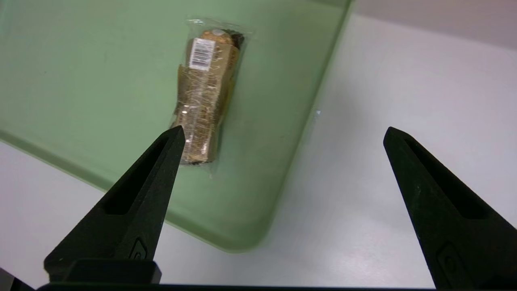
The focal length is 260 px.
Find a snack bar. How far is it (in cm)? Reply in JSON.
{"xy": [206, 97], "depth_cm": 21.1}
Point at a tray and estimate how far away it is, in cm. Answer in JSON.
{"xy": [81, 81], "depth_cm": 27.6}
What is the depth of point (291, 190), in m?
0.226
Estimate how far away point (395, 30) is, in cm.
21.2
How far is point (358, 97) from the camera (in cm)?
21.6
